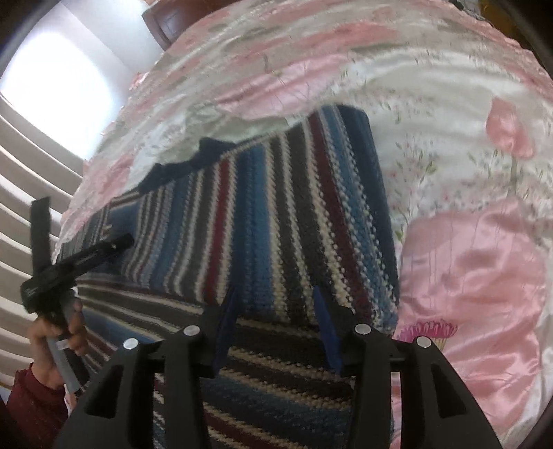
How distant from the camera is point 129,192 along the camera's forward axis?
0.324 m

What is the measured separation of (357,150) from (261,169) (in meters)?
0.090

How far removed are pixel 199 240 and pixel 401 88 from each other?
262mm

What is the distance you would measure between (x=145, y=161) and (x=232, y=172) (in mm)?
266

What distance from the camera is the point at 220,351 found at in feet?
0.236

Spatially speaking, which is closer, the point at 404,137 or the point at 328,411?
the point at 328,411

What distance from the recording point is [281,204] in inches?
6.39

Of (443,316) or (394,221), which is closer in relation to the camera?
(443,316)

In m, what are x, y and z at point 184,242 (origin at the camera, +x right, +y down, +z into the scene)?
(-0.095, 0.008, 0.204)

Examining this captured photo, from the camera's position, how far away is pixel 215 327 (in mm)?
79

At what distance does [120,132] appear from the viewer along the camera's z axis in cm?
55.6

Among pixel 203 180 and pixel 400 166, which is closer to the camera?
pixel 400 166

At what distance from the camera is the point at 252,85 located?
274 mm

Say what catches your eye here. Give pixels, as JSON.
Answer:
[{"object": "pink floral satin bedspread", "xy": [477, 269]}]

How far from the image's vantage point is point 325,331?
86 millimetres

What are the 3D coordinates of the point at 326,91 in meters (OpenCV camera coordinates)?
(0.059, -0.168, 0.202)

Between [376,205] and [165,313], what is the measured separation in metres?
0.204

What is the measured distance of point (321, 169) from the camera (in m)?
0.139
